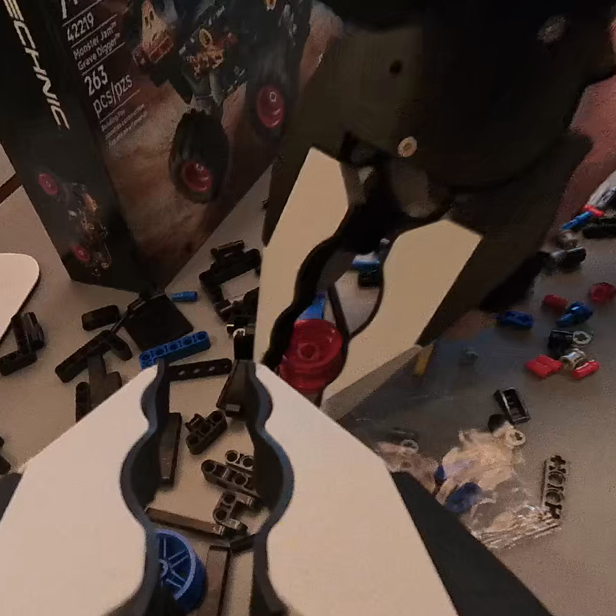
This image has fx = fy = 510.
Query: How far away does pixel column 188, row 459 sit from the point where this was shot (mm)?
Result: 226 mm
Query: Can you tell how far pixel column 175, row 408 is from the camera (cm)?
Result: 24.9 cm
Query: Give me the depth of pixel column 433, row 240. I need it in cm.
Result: 19.1 cm
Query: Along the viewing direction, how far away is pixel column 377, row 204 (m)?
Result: 0.217 m
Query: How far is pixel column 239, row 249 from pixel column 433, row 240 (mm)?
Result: 165 mm
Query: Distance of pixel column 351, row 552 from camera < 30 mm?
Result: no
